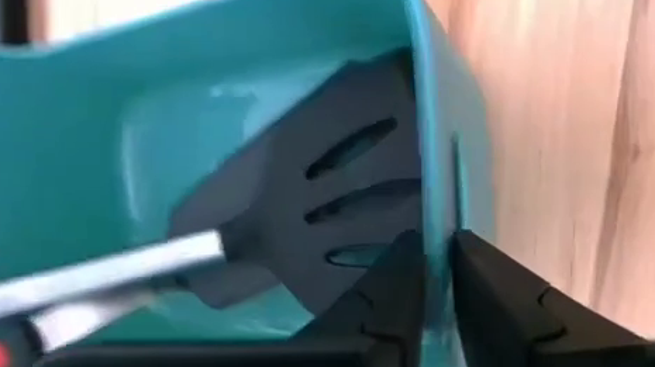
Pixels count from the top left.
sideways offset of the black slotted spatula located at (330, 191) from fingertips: 0.039 m to the left
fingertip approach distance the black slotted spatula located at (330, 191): 0.088 m
